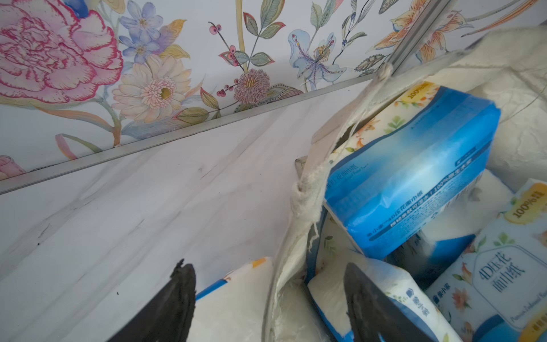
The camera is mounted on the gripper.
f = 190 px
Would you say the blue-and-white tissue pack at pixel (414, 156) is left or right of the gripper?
Right, I think.
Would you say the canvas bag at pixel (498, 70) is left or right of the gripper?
Right, I think.
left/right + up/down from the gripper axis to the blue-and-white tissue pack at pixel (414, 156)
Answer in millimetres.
The gripper should go 104 millimetres right and 32 millimetres up.
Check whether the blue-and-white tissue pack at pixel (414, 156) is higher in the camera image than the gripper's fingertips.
Yes.
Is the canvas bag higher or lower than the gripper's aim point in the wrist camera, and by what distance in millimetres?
Nudge it 83 millimetres up.
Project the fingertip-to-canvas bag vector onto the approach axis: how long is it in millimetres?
109 millimetres more.
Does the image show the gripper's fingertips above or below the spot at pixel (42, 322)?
In the image, the gripper's fingertips are above the spot at pixel (42, 322).
